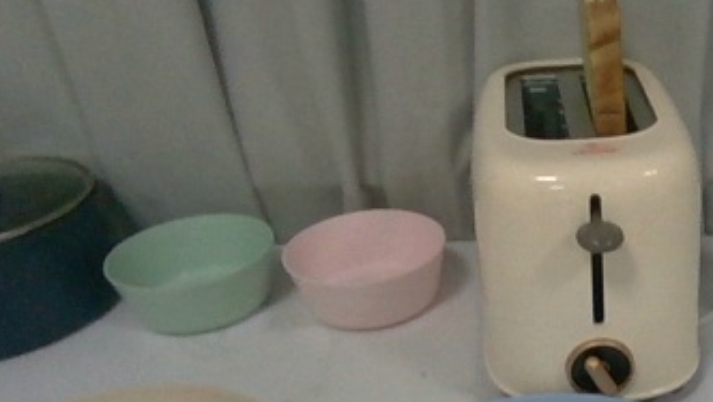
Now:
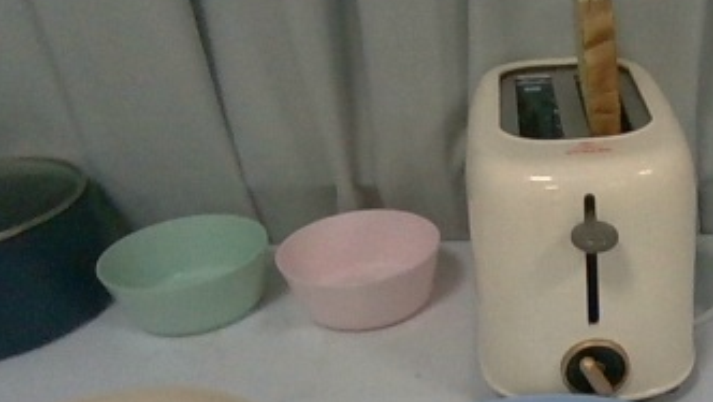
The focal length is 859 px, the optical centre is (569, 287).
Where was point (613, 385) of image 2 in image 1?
[618, 385]
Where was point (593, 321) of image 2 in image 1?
[599, 321]
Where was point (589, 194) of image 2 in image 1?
[595, 195]
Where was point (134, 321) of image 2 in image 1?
[141, 319]
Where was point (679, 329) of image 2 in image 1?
[684, 330]
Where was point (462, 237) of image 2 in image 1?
[468, 237]
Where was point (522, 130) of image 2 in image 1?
[528, 130]
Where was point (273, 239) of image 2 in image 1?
[279, 239]
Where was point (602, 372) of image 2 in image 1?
[607, 372]
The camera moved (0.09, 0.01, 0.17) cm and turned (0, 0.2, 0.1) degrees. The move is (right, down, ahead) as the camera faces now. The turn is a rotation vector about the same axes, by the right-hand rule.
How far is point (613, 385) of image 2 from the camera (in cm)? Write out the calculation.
Match in image 1: (618, 385)
Lens distortion: small
With the camera's turn undone = (618, 385) rotated by (0, -0.2, -0.1) degrees = (615, 385)
Disparity in x = 615 − 613 = 2 px, too small to triangulate
Estimated depth ≈ 49.9 cm
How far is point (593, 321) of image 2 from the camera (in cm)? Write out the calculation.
Match in image 1: (599, 321)
Lens distortion: small
With the camera's turn undone = (599, 321) rotated by (0, -0.2, -0.1) degrees = (596, 321)
Disparity in x = 596 − 593 = 3 px, too small to triangulate
Estimated depth ≈ 47.5 cm
